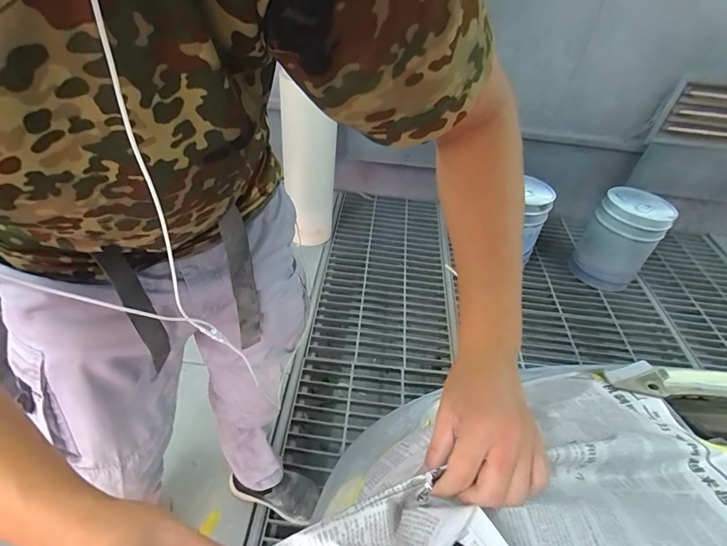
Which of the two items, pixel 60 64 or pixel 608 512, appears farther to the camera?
pixel 608 512

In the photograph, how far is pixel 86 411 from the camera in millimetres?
515

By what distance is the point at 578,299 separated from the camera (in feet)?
5.64

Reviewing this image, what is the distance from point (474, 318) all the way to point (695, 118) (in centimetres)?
196.1

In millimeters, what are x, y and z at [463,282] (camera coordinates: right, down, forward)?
(96, 9, 369)

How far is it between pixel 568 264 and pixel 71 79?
1.91 m

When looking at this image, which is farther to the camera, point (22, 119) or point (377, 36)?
point (377, 36)

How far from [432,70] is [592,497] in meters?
0.39

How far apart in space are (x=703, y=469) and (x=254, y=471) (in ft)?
2.89

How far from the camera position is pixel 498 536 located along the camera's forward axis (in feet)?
0.98

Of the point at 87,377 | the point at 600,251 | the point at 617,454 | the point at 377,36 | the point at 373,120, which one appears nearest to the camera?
the point at 377,36

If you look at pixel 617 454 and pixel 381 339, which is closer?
pixel 617 454

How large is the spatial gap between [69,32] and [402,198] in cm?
189.3

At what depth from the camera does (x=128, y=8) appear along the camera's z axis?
19.4 centimetres

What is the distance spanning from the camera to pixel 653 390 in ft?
1.62

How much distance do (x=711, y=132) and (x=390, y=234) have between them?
1.47 m

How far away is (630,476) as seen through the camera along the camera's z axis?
1.259ft

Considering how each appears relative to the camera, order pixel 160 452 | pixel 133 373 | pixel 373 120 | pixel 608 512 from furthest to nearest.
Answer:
pixel 160 452 > pixel 133 373 > pixel 608 512 > pixel 373 120

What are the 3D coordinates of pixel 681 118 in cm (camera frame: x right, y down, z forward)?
(138.2, -67.0, 167.4)

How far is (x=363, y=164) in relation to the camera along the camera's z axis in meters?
2.00

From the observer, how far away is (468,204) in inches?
14.50

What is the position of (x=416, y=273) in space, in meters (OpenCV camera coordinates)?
(0.240, 0.001, 1.739)

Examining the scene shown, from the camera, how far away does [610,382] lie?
0.51 m
